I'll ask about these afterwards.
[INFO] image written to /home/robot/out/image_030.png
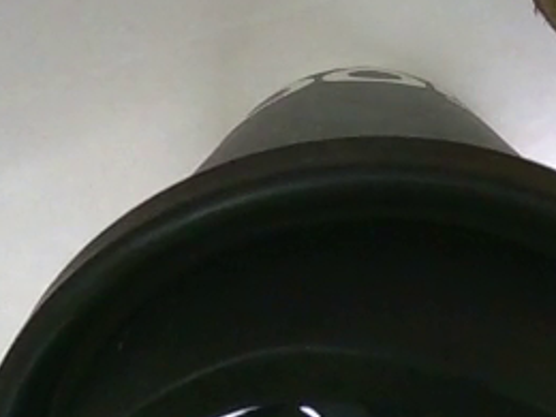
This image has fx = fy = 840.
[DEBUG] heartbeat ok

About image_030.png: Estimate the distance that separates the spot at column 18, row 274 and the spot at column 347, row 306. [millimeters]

153

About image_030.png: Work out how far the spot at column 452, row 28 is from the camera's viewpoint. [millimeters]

177

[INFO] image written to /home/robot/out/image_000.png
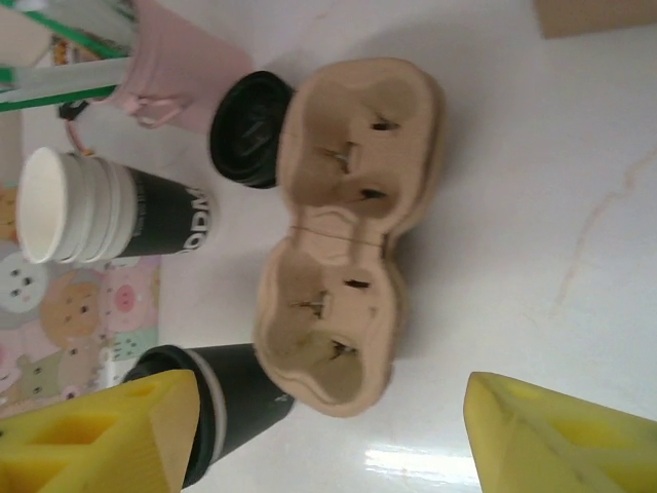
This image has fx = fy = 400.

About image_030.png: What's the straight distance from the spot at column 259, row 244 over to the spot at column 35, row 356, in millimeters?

25

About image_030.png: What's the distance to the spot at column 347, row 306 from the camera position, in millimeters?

69

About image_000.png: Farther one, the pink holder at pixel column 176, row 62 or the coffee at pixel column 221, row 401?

pink holder

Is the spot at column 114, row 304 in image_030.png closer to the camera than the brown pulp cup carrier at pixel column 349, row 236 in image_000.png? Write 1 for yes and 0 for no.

1

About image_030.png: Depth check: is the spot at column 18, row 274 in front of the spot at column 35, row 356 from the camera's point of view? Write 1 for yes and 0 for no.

0

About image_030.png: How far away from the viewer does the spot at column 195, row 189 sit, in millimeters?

79

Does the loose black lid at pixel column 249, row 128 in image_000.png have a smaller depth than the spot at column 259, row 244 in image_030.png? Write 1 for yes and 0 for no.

0

